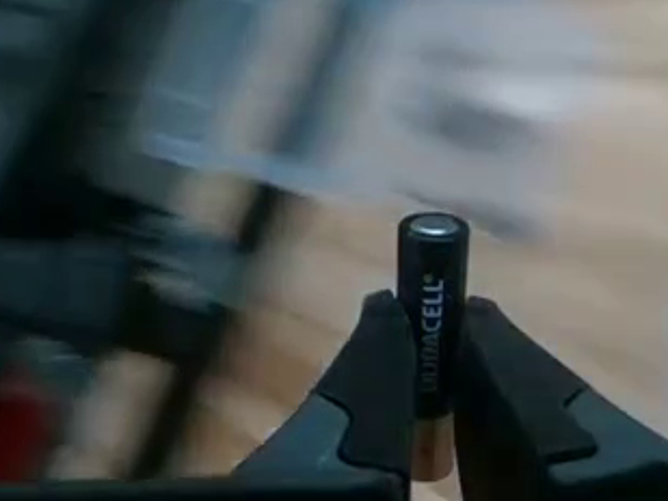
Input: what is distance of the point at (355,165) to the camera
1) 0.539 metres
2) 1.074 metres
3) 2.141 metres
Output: 1)
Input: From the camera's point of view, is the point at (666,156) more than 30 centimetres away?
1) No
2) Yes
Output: 2)
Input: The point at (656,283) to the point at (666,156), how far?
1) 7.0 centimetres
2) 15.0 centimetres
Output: 1)
